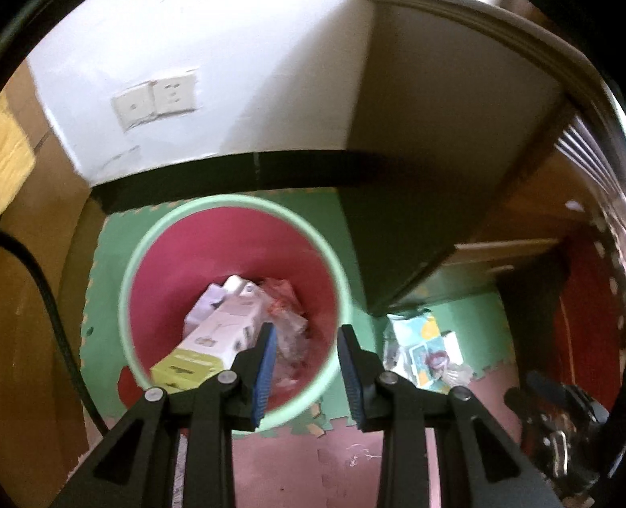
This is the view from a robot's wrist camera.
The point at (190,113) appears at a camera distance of 0.387 metres.
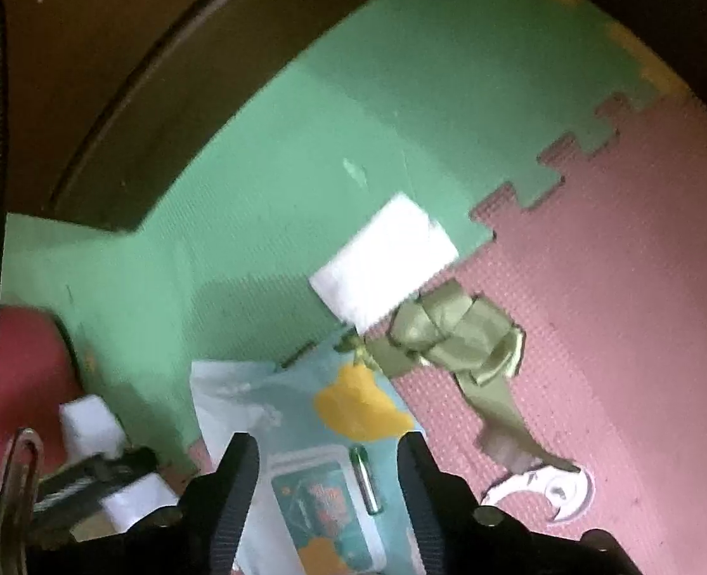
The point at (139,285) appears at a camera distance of 0.318 metres.
